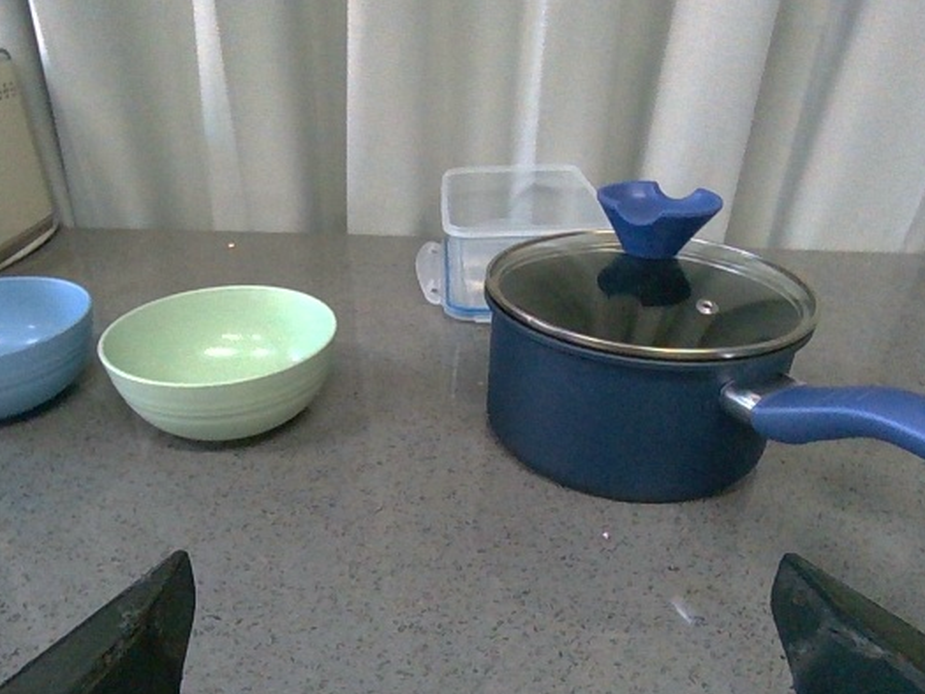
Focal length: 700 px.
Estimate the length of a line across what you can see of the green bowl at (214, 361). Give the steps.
True size: about 12.7 cm
Opposite edges: (103, 362), (330, 362)
Size in the image = 330 - 103 = 227 px
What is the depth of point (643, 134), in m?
0.70
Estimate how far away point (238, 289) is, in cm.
46.6
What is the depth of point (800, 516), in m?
0.35
